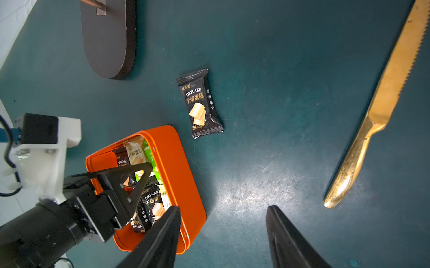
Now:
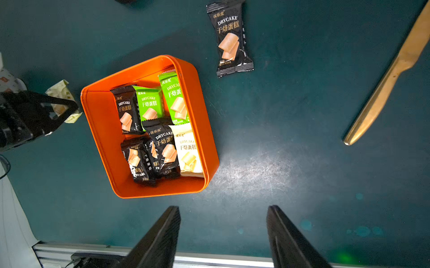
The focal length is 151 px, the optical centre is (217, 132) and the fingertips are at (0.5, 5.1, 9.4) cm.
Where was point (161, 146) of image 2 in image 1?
[150, 205]
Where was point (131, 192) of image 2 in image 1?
[132, 242]
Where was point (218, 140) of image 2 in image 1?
[203, 194]
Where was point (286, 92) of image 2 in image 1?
[257, 150]
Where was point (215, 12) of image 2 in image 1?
[183, 85]
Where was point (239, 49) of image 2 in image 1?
[206, 116]
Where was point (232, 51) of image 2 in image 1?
[201, 118]
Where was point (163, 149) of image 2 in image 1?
[152, 208]
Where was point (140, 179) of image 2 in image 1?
[138, 230]
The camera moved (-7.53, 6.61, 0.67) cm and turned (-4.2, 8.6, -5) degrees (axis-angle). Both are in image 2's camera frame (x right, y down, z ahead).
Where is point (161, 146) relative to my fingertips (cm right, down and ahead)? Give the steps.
In image 1: (150, 205)
Lens distortion: small
With the camera's turn undone = (150, 205) rotated by (4.2, -8.6, 5) degrees = (117, 190)
Parallax in x = 117 - 161 = -44 px
Pixels from centre = 117 - 217 = -100 px
Depth = (focal length * move right - pixels from centre * move ahead) / parallax = (151 * (-7.53) - (-100) * 0.67) / (-44) = (-1137.03 - (-67)) / (-44) = -1070.03 / (-44) = 24.3 cm
Right of the camera ≈ -9.0 cm
Down from the camera ≈ 2.1 cm
Offset = (right, down, depth) - fingertips = (-9.0, 2.1, 24.3) - (0.5, 5.1, 9.4) = (-9.5, -3.0, 14.9) cm
Between the fingers? no
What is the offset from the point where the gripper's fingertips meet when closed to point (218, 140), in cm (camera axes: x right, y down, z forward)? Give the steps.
In image 1: (203, 194)
Lens distortion: small
With the camera's turn undone = (203, 194) rotated by (4.2, -8.6, 5) degrees = (175, 181)
Parallax in x = 175 - 218 = -43 px
Pixels from centre = 175 - 217 = -42 px
Depth = (focal length * move right - pixels from centre * move ahead) / parallax = (151 * (-7.53) - (-42) * 0.67) / (-43) = (-1137.03 - (-28.14)) / (-43) = -1108.89 / (-43) = 25.8 cm
Right of the camera = (x - centre x) * depth / focal length = (218 - 217) * 25.8 / 151 = 0.2 cm
Down from the camera = (y - centre y) * depth / focal length = (140 - 132) * 25.8 / 151 = 1.4 cm
Offset = (right, down, depth) - fingertips = (0.2, 1.4, 25.8) - (0.5, 5.1, 9.4) = (-0.3, -3.7, 16.4) cm
Between the fingers? no
